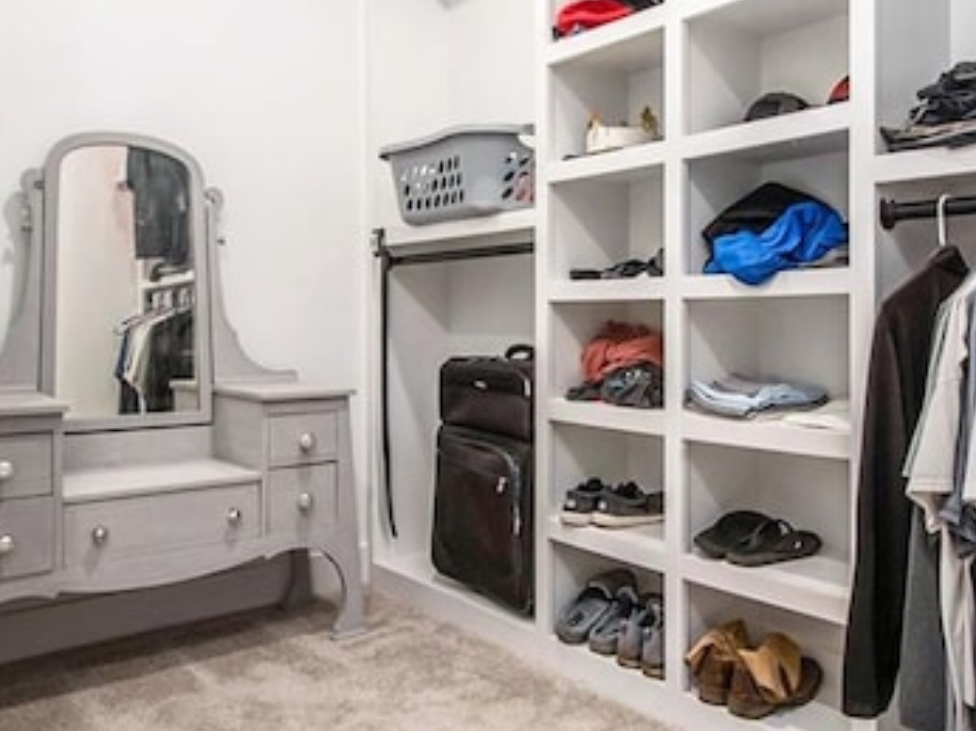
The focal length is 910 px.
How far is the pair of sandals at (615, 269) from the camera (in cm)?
247.3
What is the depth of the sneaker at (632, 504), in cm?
251.8
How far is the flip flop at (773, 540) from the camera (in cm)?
215.2
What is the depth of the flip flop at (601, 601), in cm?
255.3
